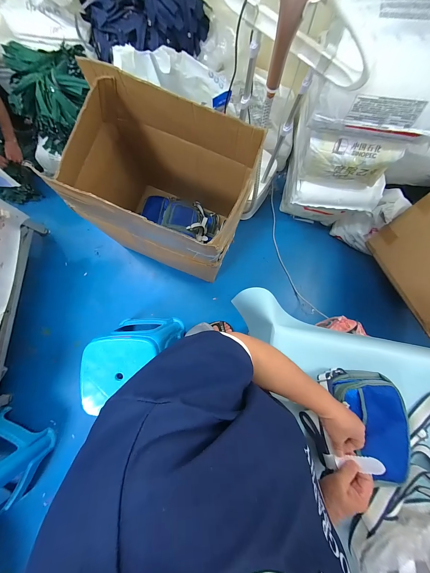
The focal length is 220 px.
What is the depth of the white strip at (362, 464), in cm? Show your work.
Opposite edges: (334, 458), (385, 469)
Real size ≈ 9.1 cm
Size in pixels = √((385 - 334)² + (469 - 458)²) = 52 px
Depth = focal length × real size / size in pixels = 220 × 9.1 / 52 = 38.5 cm
